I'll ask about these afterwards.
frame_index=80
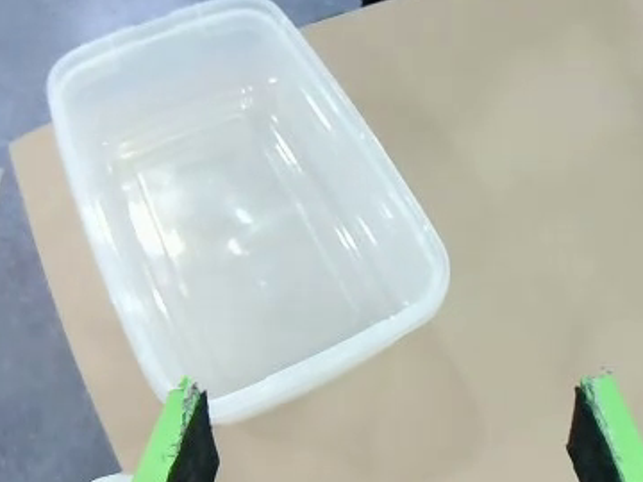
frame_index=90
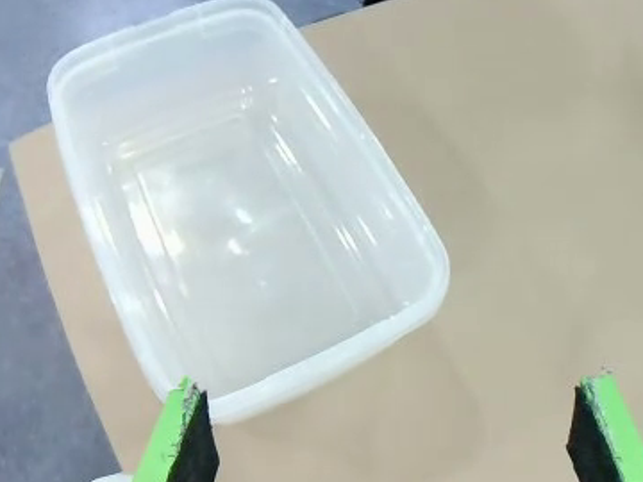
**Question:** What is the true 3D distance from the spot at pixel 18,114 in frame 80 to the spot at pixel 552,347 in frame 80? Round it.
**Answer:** Close to 173 cm.

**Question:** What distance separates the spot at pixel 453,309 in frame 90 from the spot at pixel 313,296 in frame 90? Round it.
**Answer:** Roughly 12 cm.

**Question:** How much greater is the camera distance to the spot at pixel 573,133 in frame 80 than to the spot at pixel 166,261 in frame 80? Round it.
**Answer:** Looks like 10 cm.

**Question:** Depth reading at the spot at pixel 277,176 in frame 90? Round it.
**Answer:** It's about 58 cm away.

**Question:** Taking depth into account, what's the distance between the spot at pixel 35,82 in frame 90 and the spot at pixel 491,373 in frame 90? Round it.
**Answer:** The distance is about 177 cm.

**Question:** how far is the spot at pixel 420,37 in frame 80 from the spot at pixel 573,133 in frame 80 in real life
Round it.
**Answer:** It's about 20 cm.

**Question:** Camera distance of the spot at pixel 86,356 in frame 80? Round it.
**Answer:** Roughly 50 cm.

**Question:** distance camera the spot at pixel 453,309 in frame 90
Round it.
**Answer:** It's roughly 53 cm from the lens.

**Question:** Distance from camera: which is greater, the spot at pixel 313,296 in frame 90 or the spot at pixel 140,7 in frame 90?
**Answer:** It's the spot at pixel 140,7 in frame 90.

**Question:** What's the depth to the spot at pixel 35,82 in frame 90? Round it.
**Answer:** About 183 cm.

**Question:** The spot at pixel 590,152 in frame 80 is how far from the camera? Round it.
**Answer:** Close to 62 cm.

